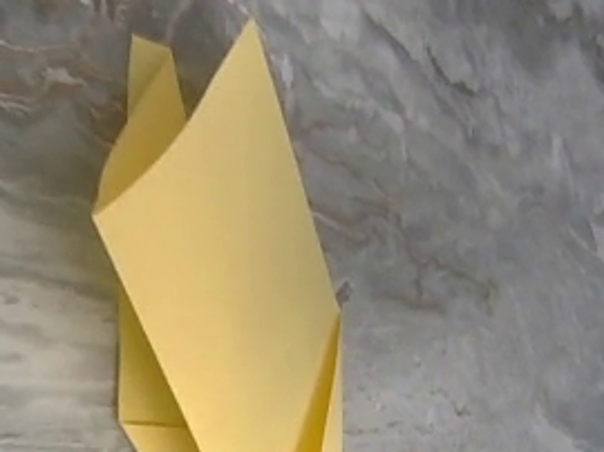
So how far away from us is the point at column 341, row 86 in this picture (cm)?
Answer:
29.0
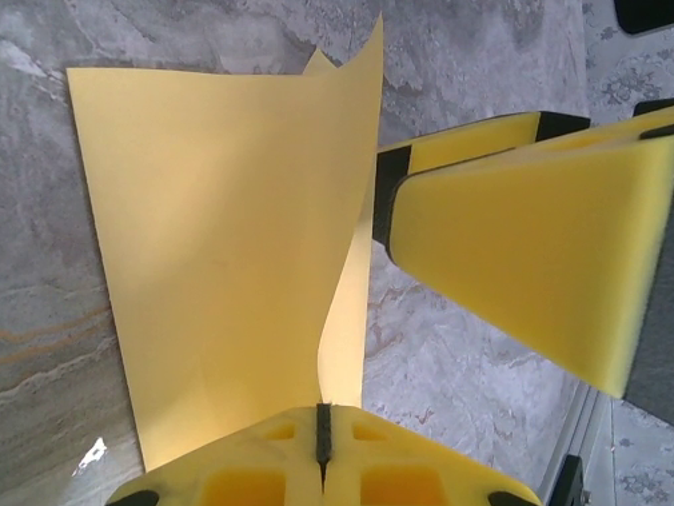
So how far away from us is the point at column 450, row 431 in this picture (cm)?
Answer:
22.8
